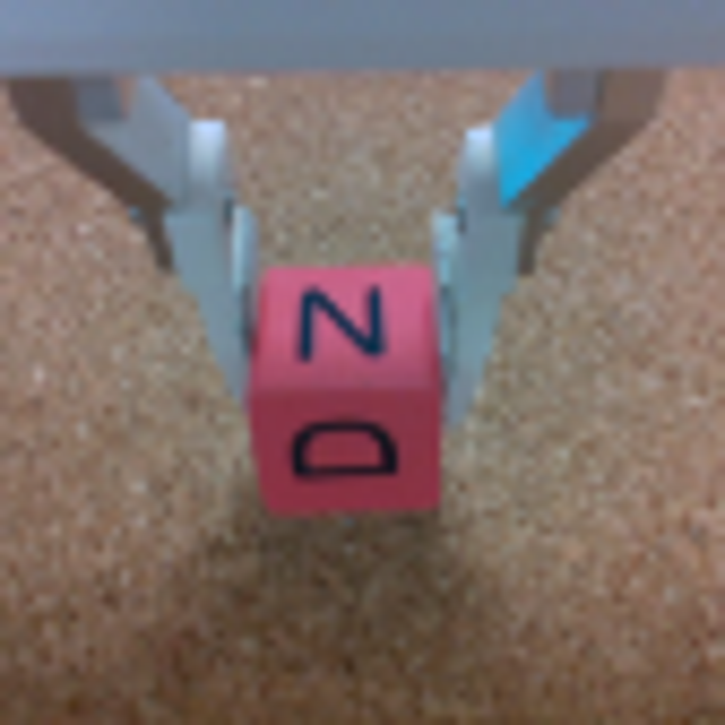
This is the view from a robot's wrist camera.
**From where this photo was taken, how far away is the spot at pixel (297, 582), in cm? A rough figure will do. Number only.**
20

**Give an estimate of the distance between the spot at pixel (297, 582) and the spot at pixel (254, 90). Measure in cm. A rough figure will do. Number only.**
19

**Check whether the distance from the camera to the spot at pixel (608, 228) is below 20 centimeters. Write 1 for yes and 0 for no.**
0

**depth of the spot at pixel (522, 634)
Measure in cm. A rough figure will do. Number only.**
19

